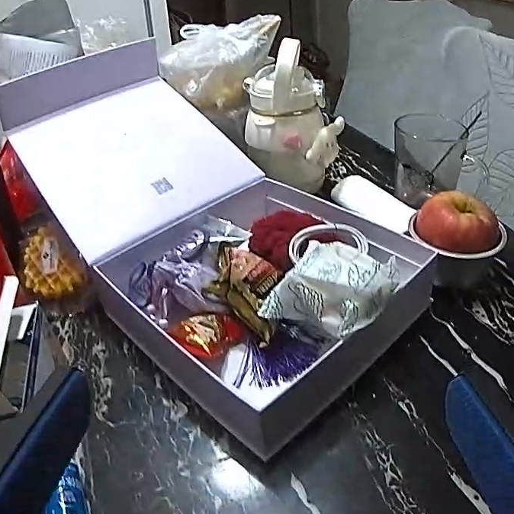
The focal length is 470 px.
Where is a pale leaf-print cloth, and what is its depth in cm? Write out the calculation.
Position in the image: (332, 284)
Edges: (286, 273), (385, 307)
Size in pixels = √((385 - 286)² + (307 - 273)²) = 105 px
Actual size ≈ 7.8 cm
Depth = focal length · actual size / size in pixels = 470 · 7.8 / 105 = 34.9 cm
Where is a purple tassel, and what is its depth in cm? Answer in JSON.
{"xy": [282, 361], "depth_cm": 36.5}
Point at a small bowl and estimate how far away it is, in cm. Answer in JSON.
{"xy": [469, 260], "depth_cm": 38.6}
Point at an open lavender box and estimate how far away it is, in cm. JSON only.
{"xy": [267, 414], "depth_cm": 27.6}
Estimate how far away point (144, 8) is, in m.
1.020
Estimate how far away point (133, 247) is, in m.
0.426
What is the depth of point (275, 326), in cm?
36.6
